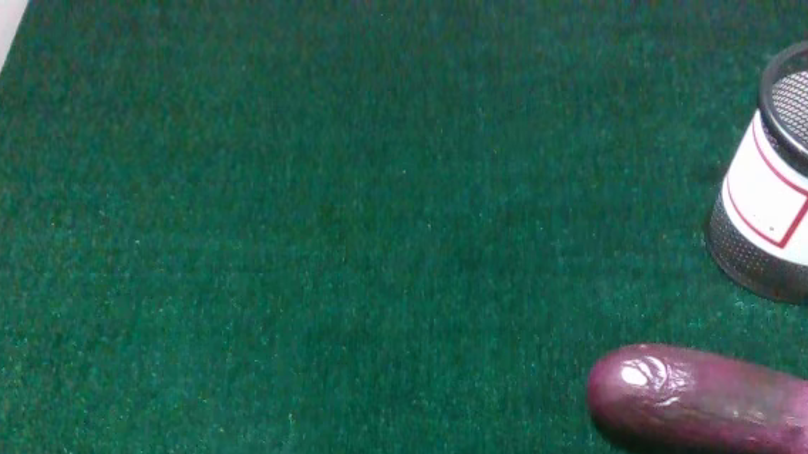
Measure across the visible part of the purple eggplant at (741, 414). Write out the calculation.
Physical size ≈ 4.0 cm
Opposite edges: (735, 453), (750, 363)
Size in pixels = sqrt((750 - 735)^2 + (453 - 363)^2) = 91 px
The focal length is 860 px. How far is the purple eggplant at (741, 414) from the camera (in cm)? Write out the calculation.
Distance from the camera = focal length * physical size / size in pixels = 860 * 4.0 / 91 = 37.8 cm
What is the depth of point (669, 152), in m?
0.497
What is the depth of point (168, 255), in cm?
44.4
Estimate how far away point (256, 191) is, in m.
0.469
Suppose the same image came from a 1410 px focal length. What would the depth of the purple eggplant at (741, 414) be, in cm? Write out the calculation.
Distance from the camera = focal length * physical size / size in pixels = 1410 * 4.0 / 91 = 62.0 cm
